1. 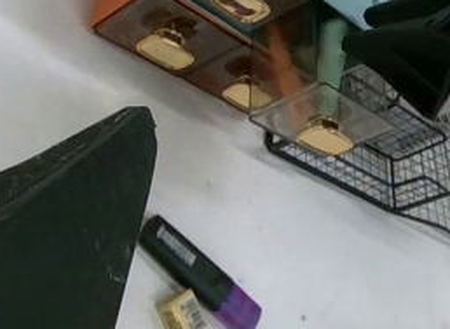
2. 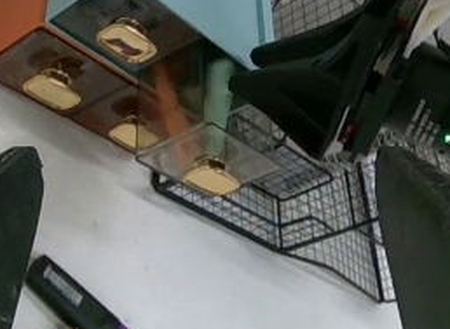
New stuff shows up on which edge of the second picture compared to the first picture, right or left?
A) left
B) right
B) right
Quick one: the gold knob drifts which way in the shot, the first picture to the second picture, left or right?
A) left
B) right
A) left
